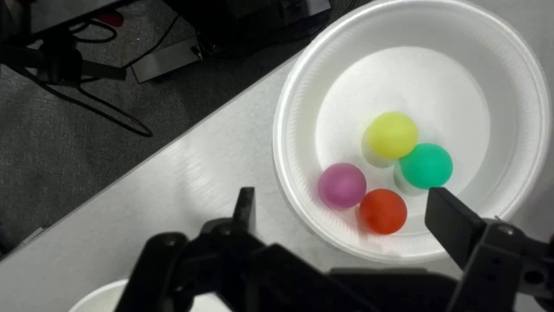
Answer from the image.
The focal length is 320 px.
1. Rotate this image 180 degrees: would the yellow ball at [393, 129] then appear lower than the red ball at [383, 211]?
yes
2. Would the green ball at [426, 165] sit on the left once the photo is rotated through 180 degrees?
yes
